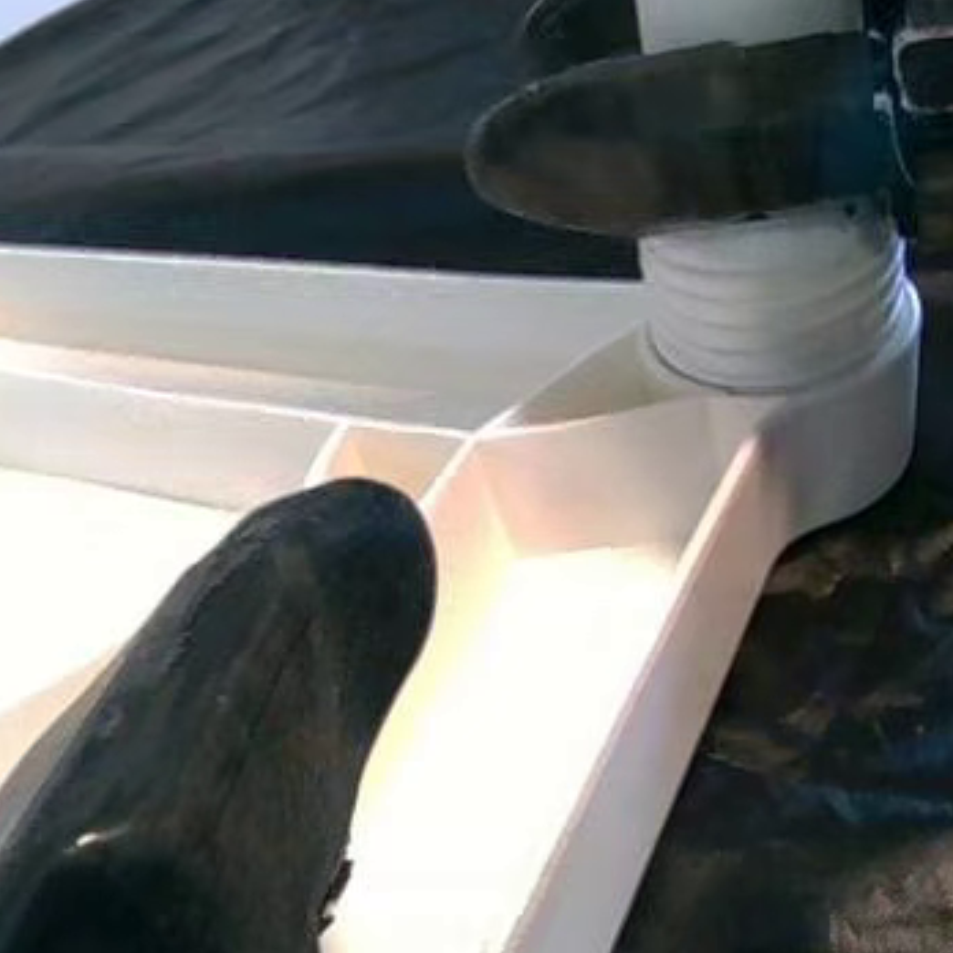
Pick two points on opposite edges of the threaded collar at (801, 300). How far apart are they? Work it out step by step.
Real size ~ 4.9 cm
Edge pixels: (644, 328), (911, 281)
Apparent size = sqrt((911 - 644)**2 + (328 - 281)**2) = 271 px
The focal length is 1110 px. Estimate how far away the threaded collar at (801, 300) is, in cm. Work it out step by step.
Depth = focal length * real size / apparent size = 1110 * 4.9 / 271 = 20.1 cm
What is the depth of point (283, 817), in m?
0.071
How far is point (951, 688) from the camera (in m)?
0.181
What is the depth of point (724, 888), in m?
0.163
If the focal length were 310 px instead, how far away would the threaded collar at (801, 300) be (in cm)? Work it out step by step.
Depth = focal length * real size / apparent size = 310 * 4.9 / 271 = 5.6 cm
